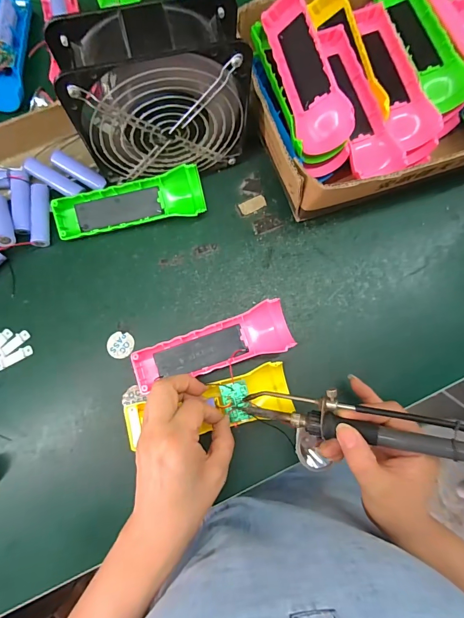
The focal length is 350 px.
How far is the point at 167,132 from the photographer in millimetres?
312

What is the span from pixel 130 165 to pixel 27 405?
25.9 cm

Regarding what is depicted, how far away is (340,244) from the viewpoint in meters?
0.38

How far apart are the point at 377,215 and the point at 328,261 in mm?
76

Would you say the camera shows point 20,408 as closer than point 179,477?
No

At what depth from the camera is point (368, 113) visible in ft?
1.13

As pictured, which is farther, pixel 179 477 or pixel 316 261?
pixel 316 261

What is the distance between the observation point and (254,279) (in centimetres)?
37.1

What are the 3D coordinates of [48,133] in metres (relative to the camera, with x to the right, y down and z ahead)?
(-0.198, -0.190, 0.374)

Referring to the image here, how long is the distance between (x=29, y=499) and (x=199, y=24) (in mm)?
438

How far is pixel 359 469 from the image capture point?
0.25 metres

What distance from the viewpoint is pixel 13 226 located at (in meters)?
0.36

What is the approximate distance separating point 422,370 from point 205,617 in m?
0.29

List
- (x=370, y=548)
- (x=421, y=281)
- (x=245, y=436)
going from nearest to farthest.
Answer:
(x=370, y=548), (x=245, y=436), (x=421, y=281)

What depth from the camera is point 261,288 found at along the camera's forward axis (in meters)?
0.37

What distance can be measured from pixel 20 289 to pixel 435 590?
420 millimetres

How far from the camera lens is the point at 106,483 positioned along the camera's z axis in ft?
1.10

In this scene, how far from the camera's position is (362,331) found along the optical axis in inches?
14.37

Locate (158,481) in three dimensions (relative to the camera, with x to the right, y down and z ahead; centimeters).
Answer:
(-5.2, 12.2, 24.5)

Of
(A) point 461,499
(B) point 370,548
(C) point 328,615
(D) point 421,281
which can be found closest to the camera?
(C) point 328,615

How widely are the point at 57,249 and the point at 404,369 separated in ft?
1.28

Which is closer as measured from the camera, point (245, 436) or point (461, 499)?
point (245, 436)

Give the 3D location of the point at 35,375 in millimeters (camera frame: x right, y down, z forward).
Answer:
(-198, 67, 350)
